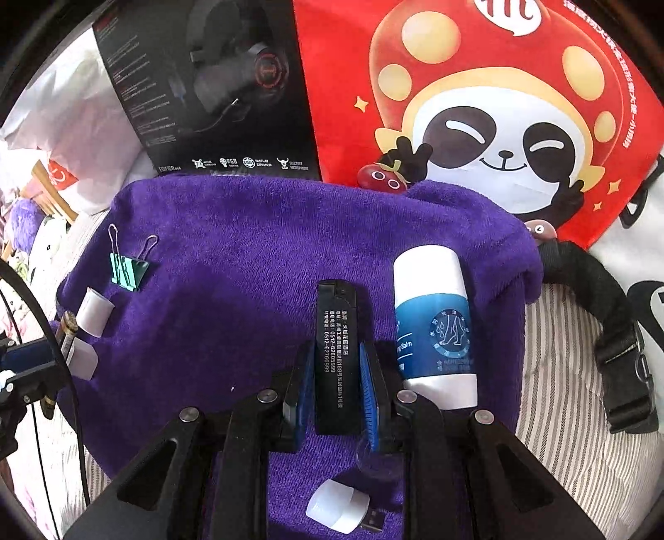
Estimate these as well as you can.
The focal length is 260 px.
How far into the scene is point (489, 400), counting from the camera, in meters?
0.090
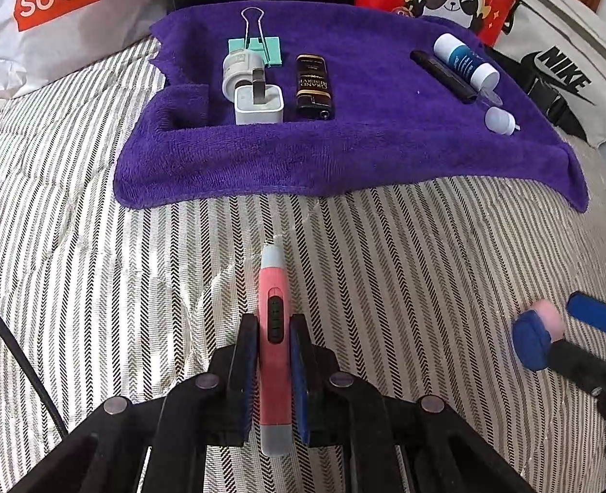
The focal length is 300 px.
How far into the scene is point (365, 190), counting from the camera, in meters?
0.164
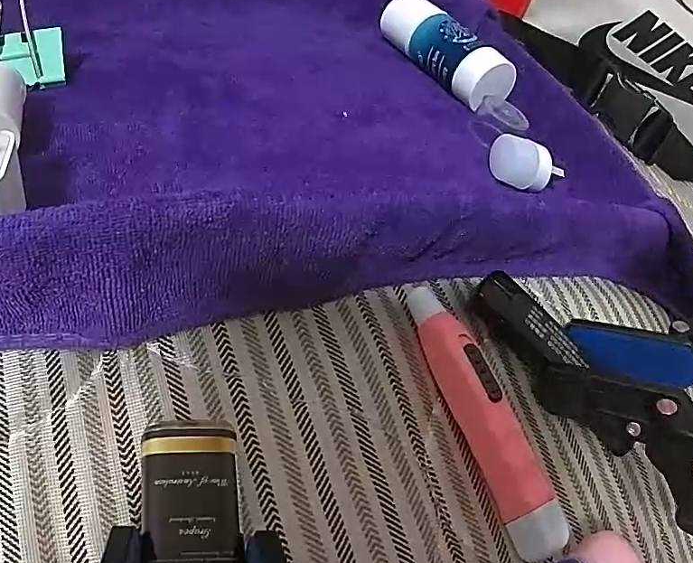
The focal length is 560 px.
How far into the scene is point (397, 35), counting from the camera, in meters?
0.295
